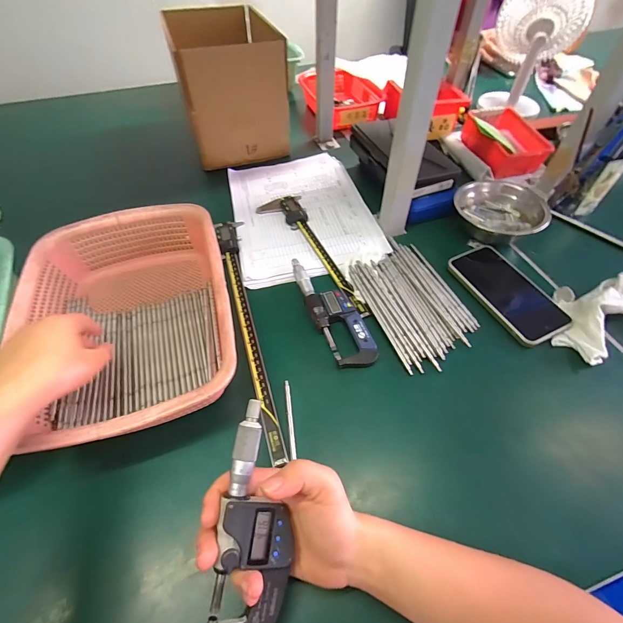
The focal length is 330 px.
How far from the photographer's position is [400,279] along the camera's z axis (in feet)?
1.501

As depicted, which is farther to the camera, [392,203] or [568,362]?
[392,203]

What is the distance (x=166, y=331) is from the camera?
411mm

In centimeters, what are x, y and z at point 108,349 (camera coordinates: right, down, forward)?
(-20.7, 3.9, 34.1)

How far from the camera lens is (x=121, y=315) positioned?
1.401 ft

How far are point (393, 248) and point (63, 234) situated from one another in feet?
1.460

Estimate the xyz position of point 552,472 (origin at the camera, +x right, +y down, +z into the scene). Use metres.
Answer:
(0.259, 0.173, 0.360)

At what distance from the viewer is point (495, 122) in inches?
25.31

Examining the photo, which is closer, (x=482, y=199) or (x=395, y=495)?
(x=395, y=495)

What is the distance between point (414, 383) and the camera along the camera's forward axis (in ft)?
1.239

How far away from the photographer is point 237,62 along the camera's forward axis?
0.522 m

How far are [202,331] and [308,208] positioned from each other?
0.923 feet

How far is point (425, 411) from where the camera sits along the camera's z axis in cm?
37.2

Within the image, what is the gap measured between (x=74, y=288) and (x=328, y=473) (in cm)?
41.7

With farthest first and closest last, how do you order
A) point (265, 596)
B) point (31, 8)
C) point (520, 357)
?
point (31, 8), point (520, 357), point (265, 596)

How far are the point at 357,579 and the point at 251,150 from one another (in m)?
0.648

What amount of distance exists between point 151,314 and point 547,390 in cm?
48.9

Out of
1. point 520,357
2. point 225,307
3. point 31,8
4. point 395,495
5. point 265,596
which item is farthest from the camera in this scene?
point 31,8

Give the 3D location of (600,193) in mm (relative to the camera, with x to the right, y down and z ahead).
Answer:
(426, -174, 493)

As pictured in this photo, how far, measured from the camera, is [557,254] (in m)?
0.550

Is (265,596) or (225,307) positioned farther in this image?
(225,307)

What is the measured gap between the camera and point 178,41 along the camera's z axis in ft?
2.121

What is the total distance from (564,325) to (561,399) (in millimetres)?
87
